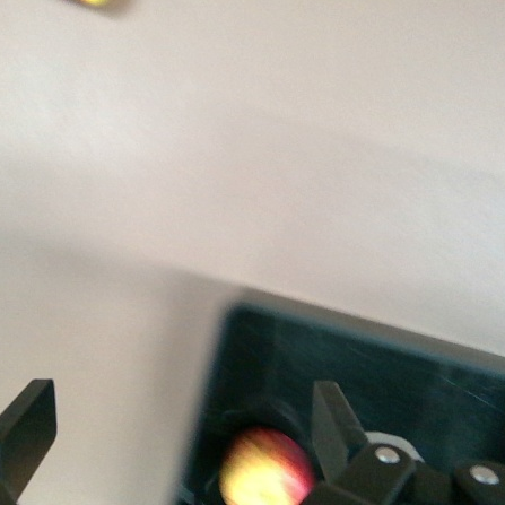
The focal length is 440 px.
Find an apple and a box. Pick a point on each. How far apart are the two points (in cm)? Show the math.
Apple: pixel (264, 469), depth ≈ 34.4 cm
Box: pixel (389, 371), depth ≈ 38.5 cm
Offset across the image ≈ 13.2 cm
Depth offset = 38.5 - 34.4 = 4.1 cm
Distance = √(offset across the image² + depth offset²) = √(13.2² + 4.1²) = 13.8 cm
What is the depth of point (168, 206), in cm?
39.8
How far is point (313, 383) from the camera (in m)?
0.395
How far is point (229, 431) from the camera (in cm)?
40.9
